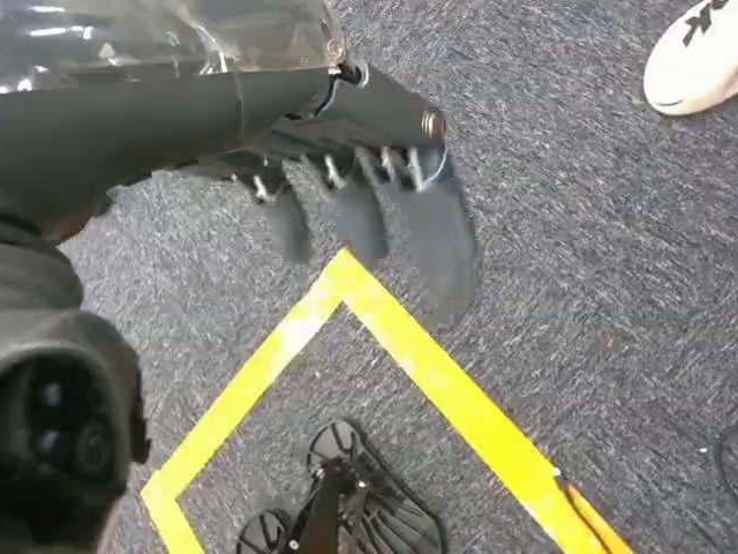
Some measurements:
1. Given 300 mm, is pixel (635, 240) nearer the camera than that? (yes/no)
No
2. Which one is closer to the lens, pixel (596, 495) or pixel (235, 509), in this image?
pixel (596, 495)
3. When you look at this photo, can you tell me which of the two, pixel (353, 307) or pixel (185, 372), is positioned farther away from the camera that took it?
pixel (185, 372)
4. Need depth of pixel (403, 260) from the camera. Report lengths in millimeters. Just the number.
701
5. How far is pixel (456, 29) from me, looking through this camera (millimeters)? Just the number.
716
